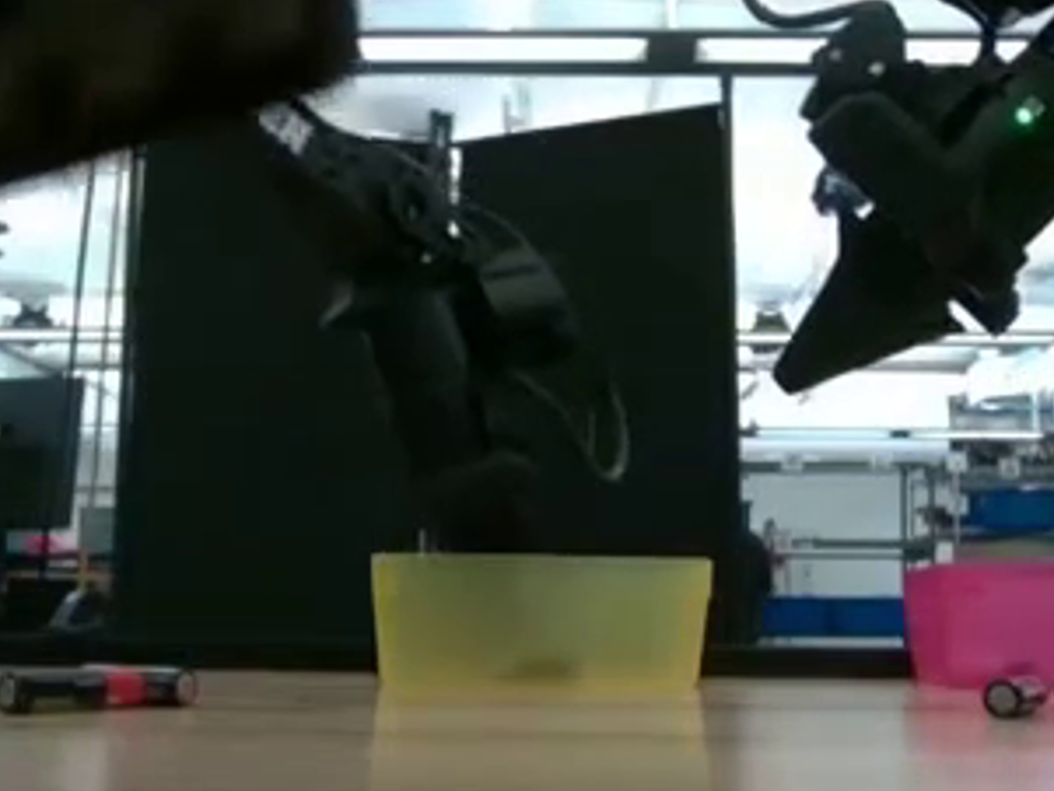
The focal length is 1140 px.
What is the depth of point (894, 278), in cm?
45.2
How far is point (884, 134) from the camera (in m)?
0.380
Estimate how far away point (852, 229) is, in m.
0.440
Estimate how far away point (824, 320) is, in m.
0.466
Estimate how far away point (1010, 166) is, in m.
0.424
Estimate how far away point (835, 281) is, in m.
0.460
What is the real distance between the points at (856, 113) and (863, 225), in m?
0.061
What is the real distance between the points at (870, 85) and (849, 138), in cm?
6.4
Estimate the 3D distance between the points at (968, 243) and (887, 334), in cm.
6.1
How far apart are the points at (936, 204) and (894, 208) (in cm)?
1.3
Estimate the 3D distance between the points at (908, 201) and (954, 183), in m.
0.015
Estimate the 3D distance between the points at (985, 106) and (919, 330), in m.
0.089
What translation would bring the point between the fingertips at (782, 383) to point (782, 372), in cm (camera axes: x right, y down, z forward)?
-0.1, -0.4, -0.6
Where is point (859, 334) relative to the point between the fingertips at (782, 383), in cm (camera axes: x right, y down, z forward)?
2.4, -1.7, -3.0
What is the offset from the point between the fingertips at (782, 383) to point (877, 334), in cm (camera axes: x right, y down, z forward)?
3.0, -1.6, -3.5
